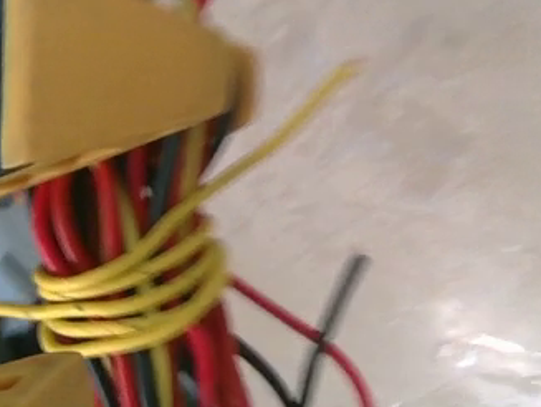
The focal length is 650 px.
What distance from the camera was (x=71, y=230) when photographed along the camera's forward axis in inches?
5.01

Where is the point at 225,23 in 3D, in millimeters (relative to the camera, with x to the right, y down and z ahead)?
(-27, -110, 395)

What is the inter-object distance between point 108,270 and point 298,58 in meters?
0.25

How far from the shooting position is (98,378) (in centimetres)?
12.9

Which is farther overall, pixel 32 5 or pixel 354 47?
pixel 354 47

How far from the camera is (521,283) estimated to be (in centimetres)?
26.9

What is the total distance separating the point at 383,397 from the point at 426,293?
0.06 m

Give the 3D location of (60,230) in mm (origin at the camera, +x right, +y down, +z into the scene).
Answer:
(-40, 5, 127)

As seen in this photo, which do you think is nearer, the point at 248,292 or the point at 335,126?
the point at 335,126

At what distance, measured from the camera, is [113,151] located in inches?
4.53

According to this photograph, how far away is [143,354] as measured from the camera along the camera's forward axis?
125mm

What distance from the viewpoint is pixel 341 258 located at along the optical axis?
1.105 ft

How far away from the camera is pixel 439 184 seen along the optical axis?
0.969 feet

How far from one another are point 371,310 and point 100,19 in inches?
9.67

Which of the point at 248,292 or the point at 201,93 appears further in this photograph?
the point at 248,292

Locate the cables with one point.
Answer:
(128,301)

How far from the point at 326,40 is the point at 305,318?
0.15 metres

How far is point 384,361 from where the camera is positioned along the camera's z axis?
319 millimetres
